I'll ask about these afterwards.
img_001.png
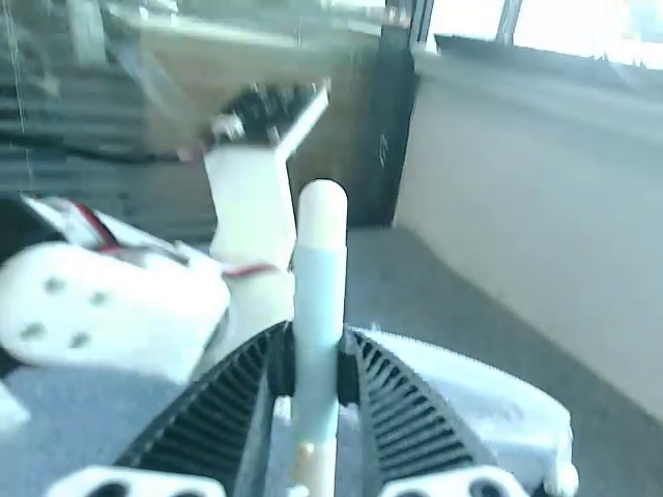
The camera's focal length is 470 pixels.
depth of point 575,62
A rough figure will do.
Depth: 45 cm.
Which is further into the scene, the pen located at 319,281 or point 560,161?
Point 560,161, it's more distant.
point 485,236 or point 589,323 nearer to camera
Point 589,323 is nearer the lens.
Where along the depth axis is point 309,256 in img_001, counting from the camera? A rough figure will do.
Its depth is about 11 cm.
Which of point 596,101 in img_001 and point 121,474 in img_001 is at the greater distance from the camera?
Point 596,101 in img_001, it's more distant.
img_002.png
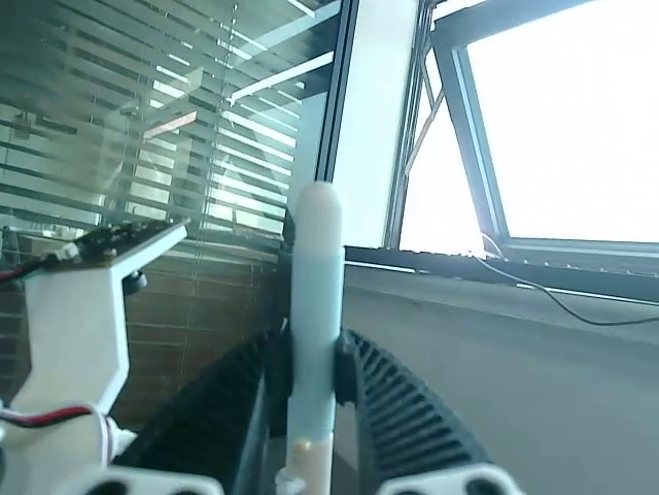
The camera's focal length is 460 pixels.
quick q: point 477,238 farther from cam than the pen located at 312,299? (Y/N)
Y.
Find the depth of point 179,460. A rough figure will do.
Around 8 cm.
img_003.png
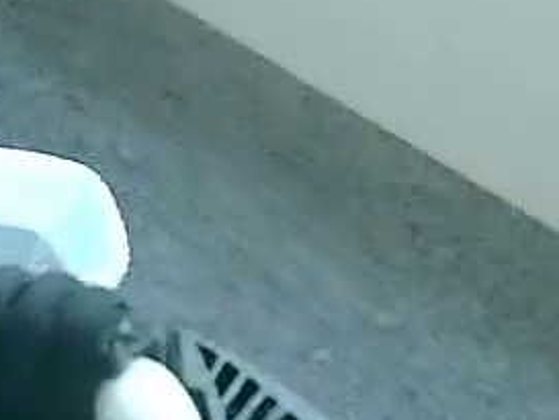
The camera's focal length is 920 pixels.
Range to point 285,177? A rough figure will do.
It's roughly 52 cm from the lens.
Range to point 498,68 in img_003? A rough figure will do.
Approximately 55 cm.
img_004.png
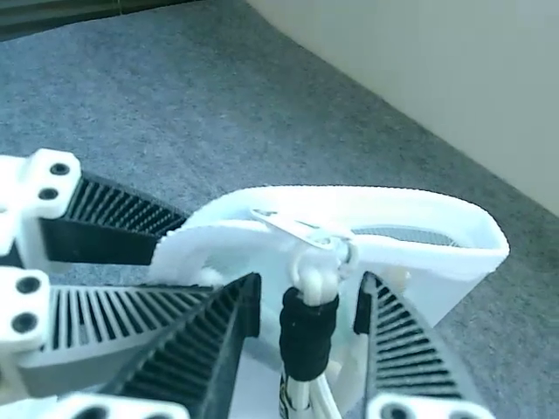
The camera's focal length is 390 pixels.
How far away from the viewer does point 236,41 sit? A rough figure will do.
61 cm or so.
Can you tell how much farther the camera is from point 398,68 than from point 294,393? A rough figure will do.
Point 398,68 sits 41 cm further back.
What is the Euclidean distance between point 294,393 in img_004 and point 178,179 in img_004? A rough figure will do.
Around 32 cm.
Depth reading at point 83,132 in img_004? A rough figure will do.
I'd estimate 44 cm.
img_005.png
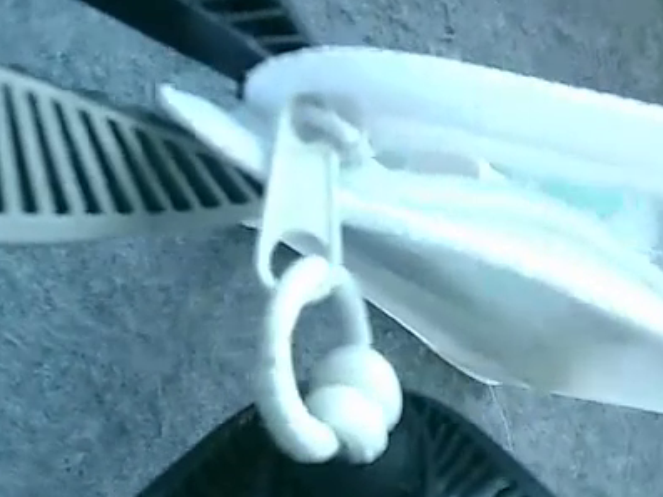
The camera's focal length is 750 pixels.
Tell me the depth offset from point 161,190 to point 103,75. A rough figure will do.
Estimated 18 cm.
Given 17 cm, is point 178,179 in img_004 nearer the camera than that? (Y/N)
N.
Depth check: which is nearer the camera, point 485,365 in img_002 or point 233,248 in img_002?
Should be point 485,365 in img_002.
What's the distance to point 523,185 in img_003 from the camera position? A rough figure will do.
Somewhere near 59 cm.
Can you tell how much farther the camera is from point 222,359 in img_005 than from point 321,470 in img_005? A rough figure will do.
17 cm, approximately.
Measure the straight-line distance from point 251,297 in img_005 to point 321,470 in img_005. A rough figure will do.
I'd say 18 cm.
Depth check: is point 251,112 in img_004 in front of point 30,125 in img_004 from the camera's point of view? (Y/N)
N.
